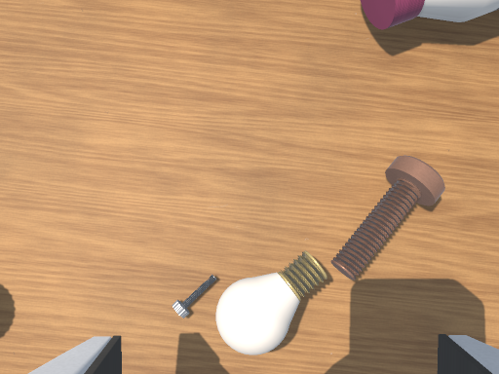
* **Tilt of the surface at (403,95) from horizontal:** 0 deg
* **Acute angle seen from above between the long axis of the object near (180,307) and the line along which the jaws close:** 43 deg
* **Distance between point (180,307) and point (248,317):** 0.033 meters
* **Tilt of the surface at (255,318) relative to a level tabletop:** 3 deg
